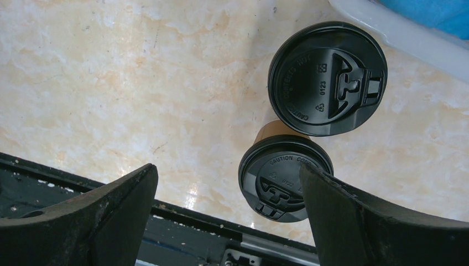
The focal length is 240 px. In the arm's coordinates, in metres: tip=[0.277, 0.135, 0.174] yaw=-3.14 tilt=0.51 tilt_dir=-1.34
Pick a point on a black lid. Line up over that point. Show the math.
Black lid: pixel (328, 72)
Spot straight below the gripper: (247, 104)
Error right in the image ≈ 0.066 m
Error up in the image ≈ 0.053 m
Image right, in the arm's axes = (cos(yaw), sin(yaw)) = (cos(-3.14), sin(-3.14)) = (-1.000, -0.002)
Image up, in the arm's axes = (-sin(yaw), cos(yaw)) = (0.002, -1.000)
Move = error right * image right + error up * image up = 0.066 * (-1.000, -0.002) + 0.053 * (0.002, -1.000) = (-0.066, -0.053) m
New position = tip + move = (0.277, 0.135) + (-0.066, -0.053) = (0.211, 0.082) m
Length of the move = sqrt((-0.066)^2 + (-0.053)^2) = 0.085 m
Lined up already (within 0.02 m)? 0.085 >= 0.02, so no
